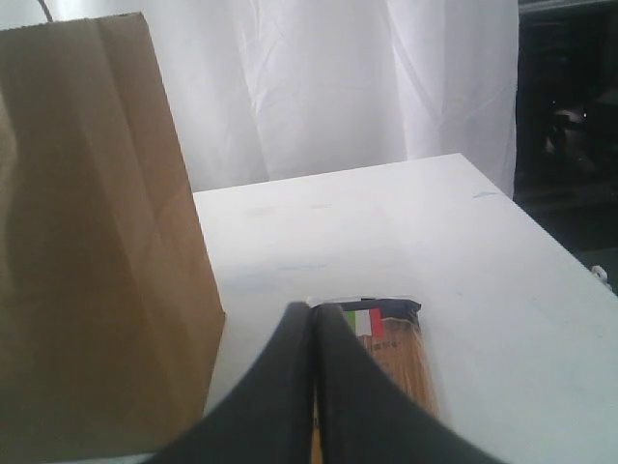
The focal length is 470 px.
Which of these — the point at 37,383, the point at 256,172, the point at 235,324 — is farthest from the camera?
the point at 256,172

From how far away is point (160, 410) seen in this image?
30.2 cm

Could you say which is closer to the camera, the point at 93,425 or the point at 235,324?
the point at 93,425

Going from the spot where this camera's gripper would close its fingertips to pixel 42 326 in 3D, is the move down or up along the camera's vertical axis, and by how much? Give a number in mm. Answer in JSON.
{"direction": "down", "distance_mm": 28}

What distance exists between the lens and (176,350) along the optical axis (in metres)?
0.31

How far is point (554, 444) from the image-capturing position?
284mm

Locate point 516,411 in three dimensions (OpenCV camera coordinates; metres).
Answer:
(0.134, 0.127, 0.309)

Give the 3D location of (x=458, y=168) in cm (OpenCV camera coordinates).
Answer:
(22.0, -6.4, 69.7)

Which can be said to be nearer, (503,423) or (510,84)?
(503,423)

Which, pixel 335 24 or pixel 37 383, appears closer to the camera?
pixel 37 383

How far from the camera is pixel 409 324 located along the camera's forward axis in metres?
0.37

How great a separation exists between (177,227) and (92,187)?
0.09 metres

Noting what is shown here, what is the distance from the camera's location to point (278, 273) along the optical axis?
1.641 ft

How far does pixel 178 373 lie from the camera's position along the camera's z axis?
306 millimetres

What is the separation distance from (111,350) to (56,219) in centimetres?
8.5

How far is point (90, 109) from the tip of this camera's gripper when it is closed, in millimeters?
171

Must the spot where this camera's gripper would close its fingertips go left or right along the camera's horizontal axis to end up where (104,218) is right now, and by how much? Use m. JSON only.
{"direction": "left", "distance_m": 0.104}

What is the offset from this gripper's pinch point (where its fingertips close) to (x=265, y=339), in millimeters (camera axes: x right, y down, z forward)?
(-38, 75, 286)

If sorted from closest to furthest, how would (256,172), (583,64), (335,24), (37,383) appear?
(37,383), (335,24), (256,172), (583,64)

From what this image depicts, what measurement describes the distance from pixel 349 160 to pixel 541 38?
1.09m

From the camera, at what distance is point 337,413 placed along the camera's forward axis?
0.240ft

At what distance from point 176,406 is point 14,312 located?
0.364 ft

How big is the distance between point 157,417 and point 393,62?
0.61 metres

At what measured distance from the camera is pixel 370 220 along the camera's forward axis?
581 mm

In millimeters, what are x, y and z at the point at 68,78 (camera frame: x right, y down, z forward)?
(-109, -61, 219)

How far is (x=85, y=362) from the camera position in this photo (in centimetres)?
27.6

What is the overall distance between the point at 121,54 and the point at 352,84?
0.54 metres
